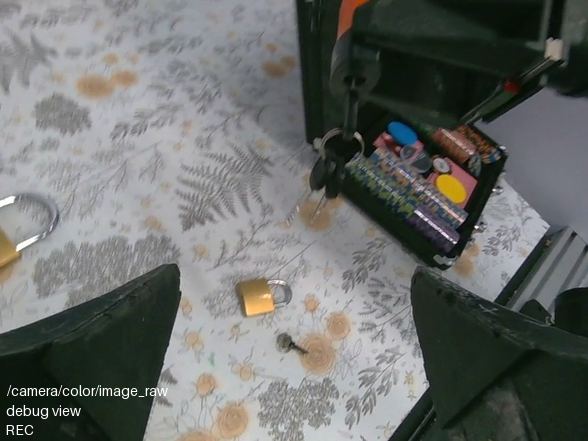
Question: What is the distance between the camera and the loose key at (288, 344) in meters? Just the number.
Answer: 0.402

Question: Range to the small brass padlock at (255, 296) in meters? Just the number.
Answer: 0.405

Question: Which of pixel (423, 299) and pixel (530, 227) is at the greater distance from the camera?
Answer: pixel (530, 227)

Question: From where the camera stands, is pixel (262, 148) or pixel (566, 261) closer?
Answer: pixel (262, 148)

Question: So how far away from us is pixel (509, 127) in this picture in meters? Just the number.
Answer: 0.683

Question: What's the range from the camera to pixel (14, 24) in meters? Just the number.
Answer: 0.495

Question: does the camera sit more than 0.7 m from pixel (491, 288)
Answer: No

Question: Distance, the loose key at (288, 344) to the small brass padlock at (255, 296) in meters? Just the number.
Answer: 0.059

